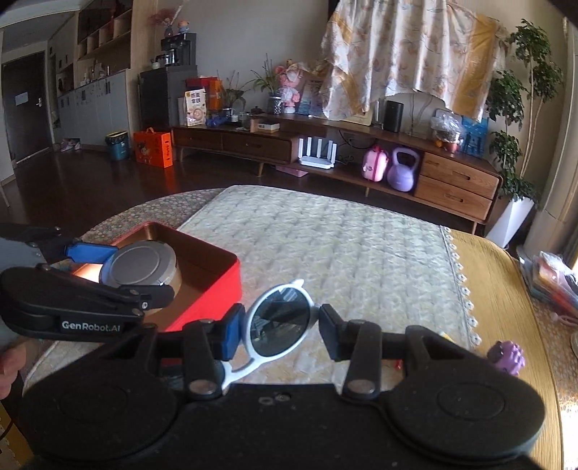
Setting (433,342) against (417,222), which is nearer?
(433,342)

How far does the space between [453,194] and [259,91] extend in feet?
5.34

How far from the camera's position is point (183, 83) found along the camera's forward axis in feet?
6.47

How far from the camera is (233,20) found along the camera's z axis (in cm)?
163.2

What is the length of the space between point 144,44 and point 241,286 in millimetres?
3011

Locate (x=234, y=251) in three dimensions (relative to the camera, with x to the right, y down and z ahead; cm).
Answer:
(-8.0, 0.8, 44.0)

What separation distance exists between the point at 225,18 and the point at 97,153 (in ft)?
7.51

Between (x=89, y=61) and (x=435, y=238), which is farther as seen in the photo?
(x=89, y=61)

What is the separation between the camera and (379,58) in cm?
133.5

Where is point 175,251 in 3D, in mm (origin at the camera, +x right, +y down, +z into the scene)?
(-168, 7, 396)

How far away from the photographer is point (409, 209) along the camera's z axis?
1.58 meters

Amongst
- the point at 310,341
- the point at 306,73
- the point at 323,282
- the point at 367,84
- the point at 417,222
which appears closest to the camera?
the point at 310,341

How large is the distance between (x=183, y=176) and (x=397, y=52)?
1791 mm

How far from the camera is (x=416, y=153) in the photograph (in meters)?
1.40

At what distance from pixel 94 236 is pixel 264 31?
79.75 inches

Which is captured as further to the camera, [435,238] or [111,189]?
[111,189]

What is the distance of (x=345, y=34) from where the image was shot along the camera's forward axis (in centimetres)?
131.2

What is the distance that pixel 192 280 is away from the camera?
14.52 inches

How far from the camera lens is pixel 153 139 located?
2034 millimetres

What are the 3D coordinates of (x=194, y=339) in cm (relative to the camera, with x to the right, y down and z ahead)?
(-2.8, 2.9, 7.9)

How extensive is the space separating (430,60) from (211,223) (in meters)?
1.66

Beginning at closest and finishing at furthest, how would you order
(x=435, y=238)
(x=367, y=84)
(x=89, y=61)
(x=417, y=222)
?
1. (x=435, y=238)
2. (x=417, y=222)
3. (x=367, y=84)
4. (x=89, y=61)

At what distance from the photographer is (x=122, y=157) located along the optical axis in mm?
2380
